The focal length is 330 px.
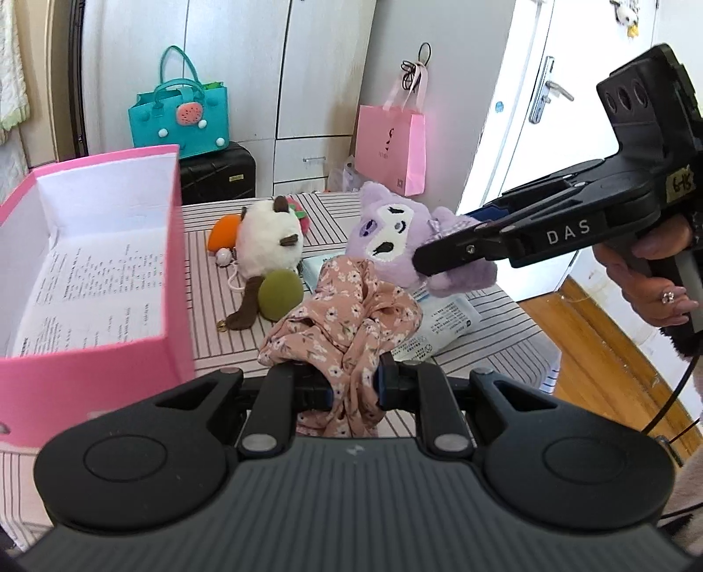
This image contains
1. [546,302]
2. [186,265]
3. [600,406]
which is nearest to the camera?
[186,265]

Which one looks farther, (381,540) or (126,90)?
(126,90)

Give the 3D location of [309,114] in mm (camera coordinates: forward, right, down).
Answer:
(1163, -174, -608)

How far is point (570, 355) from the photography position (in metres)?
1.20

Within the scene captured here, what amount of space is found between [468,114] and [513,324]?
67.9 centimetres

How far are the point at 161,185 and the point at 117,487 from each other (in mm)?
381

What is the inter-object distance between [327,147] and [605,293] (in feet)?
5.09

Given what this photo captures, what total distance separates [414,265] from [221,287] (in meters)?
0.21

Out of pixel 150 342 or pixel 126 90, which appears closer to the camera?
pixel 150 342

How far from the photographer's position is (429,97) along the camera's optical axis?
906 millimetres

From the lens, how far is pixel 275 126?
112.2 cm

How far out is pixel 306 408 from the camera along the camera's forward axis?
10.4 cm

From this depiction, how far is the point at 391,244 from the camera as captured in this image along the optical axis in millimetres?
206

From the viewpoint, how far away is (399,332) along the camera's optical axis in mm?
138

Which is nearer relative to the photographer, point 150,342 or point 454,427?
point 454,427

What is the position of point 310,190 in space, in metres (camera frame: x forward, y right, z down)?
(1.397, -0.190, -0.355)

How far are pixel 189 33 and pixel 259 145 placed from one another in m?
0.52

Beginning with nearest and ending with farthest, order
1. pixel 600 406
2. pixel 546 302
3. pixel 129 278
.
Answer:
pixel 129 278 < pixel 600 406 < pixel 546 302

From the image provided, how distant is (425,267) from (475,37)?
860mm

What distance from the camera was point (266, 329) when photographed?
0.937 feet

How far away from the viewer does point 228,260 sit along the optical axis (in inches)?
13.22

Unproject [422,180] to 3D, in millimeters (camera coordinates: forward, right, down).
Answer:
(993, 215, -288)

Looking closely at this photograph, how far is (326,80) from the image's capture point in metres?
1.10
